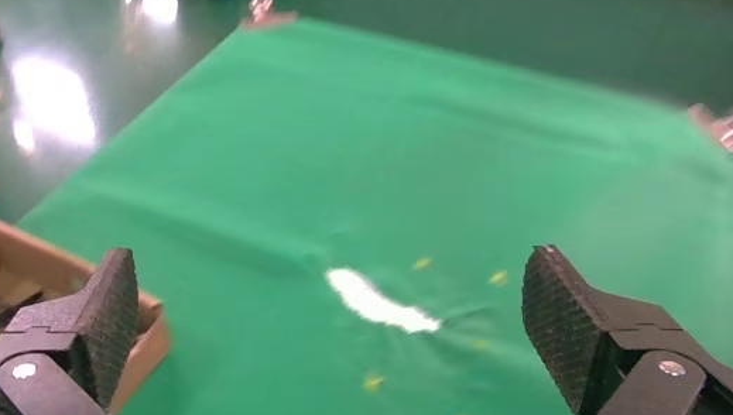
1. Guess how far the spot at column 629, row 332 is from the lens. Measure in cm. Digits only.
12.3
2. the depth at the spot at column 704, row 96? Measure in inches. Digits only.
85.3
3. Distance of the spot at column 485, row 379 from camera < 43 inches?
Yep
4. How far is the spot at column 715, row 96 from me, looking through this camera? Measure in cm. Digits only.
217.2
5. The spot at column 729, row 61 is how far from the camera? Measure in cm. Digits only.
235.1
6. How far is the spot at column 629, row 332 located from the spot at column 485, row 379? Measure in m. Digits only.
0.340
